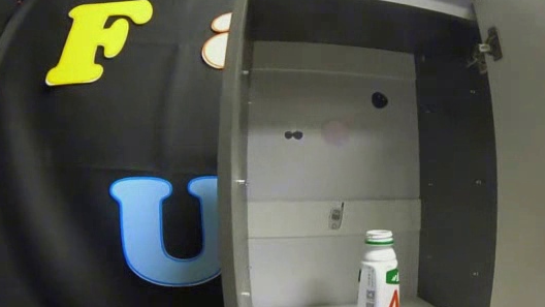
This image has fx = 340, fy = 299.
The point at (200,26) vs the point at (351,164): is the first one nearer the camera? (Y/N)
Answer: N
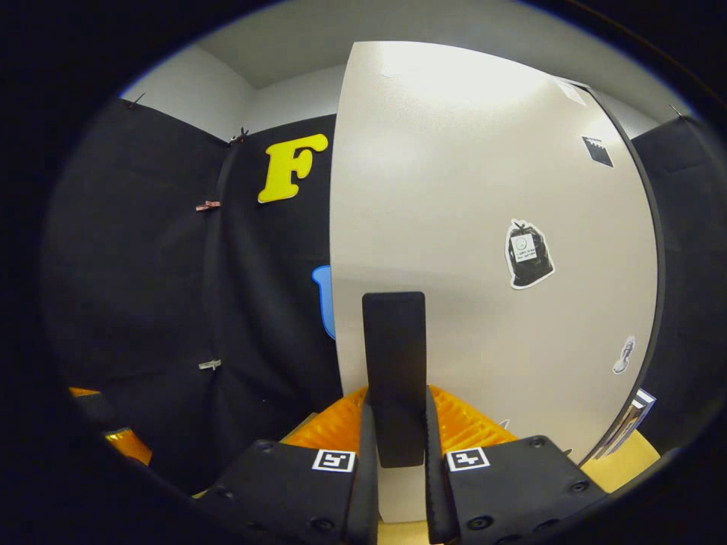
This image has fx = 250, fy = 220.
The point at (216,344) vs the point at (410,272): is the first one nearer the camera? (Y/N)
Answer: N
